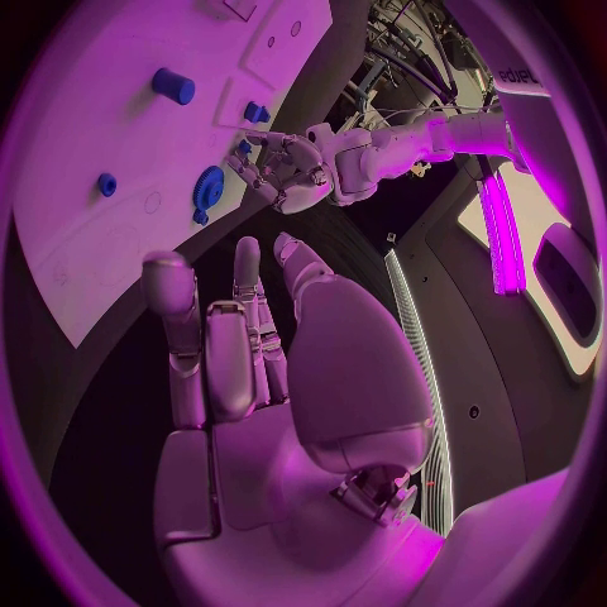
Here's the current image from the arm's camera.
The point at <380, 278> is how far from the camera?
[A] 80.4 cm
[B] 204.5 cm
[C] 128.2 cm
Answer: B
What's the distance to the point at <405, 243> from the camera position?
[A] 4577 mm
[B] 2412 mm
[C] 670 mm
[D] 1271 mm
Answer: B
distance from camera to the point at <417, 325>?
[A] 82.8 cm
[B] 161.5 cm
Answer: B
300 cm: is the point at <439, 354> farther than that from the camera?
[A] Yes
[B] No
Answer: B
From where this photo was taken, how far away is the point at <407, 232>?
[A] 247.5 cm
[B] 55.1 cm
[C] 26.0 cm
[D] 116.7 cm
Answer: A
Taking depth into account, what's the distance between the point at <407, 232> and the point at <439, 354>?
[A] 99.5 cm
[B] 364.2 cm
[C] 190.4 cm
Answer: C
